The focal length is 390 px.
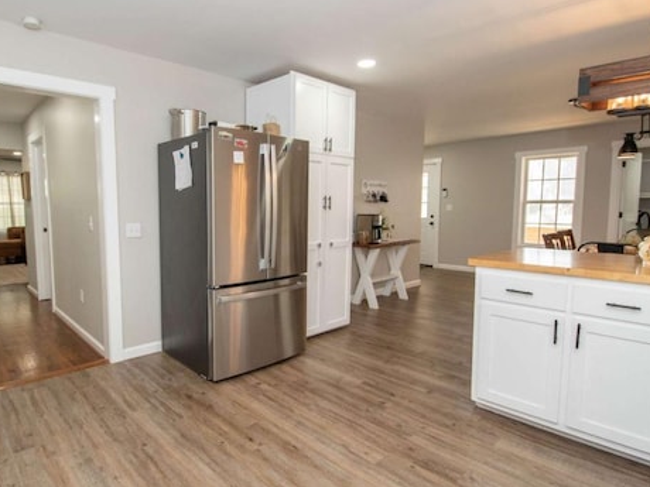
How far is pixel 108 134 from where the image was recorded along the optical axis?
2742 millimetres

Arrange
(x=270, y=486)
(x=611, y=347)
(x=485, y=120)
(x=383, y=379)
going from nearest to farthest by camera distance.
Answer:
1. (x=270, y=486)
2. (x=611, y=347)
3. (x=383, y=379)
4. (x=485, y=120)

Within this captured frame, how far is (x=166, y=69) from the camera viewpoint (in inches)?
120

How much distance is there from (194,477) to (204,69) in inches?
121

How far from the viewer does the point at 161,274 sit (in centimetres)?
313

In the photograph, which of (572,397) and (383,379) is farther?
(383,379)

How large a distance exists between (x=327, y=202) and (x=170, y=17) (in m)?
2.00

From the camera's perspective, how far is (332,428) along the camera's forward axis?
2.28 metres

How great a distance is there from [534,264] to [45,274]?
208 inches

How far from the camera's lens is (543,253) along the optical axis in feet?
9.23

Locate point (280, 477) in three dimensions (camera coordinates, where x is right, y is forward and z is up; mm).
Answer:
(-220, 1852, -1100)

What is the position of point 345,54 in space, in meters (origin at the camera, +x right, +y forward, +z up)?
(0.15, 3.11, 1.52)

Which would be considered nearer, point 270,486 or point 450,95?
point 270,486

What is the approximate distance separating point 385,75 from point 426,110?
5.68 feet

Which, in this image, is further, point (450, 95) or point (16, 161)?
point (16, 161)

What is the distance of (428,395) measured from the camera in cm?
275

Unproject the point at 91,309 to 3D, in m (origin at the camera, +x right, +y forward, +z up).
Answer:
(-2.12, 3.28, -0.60)

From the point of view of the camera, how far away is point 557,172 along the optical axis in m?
7.01

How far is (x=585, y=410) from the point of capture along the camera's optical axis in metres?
2.25

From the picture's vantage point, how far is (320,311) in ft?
12.4

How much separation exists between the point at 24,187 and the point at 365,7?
5.16 m

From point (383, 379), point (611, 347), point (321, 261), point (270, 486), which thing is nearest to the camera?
point (270, 486)

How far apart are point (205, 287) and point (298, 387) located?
96 centimetres
